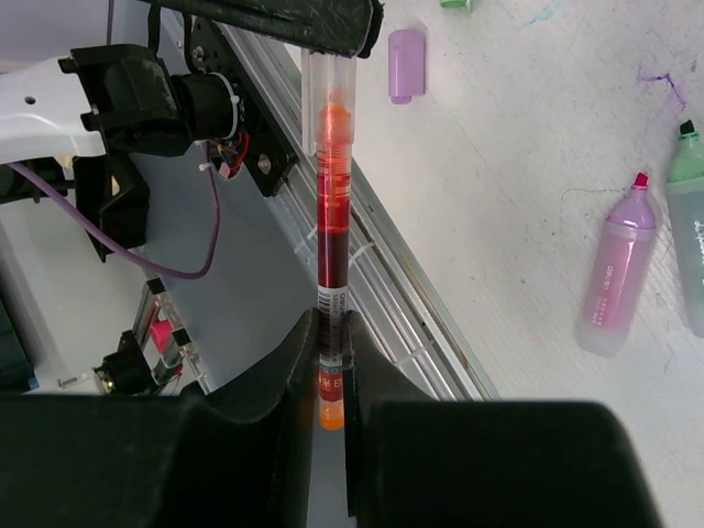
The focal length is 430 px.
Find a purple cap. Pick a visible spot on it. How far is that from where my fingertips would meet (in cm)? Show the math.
Where the fingertips would meet: pixel (333, 318), depth ≈ 14.9 cm
Purple cap: pixel (407, 43), depth ≈ 27.4 cm
Forward = object depth − fingertip depth = 27.4 − 14.9 = 12.5 cm
Right of the fingertips ≈ 4.2 cm
Down from the fingertips ≈ -16.2 cm
Distance = √(forward² + right² + down²) = √(12.5² + 4.2² + (-16.2)²) = 20.9 cm
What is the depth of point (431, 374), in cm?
37.3
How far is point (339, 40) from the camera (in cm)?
10.2
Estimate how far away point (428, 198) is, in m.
0.317
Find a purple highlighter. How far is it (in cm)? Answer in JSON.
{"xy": [627, 241], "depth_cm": 21.8}
